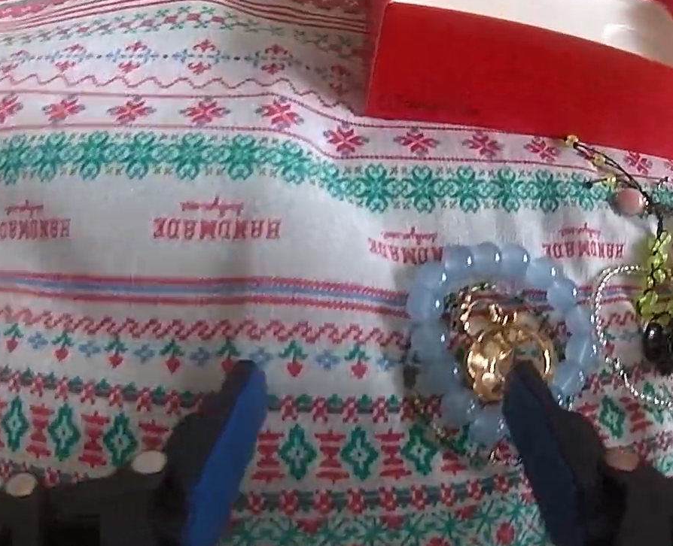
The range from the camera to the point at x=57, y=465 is 110 millimetres.
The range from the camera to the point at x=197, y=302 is 137 millimetres.
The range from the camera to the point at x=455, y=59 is 149 millimetres.
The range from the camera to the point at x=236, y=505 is 110 millimetres.
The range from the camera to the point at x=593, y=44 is 133 millimetres.
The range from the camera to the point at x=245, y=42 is 173 millimetres.
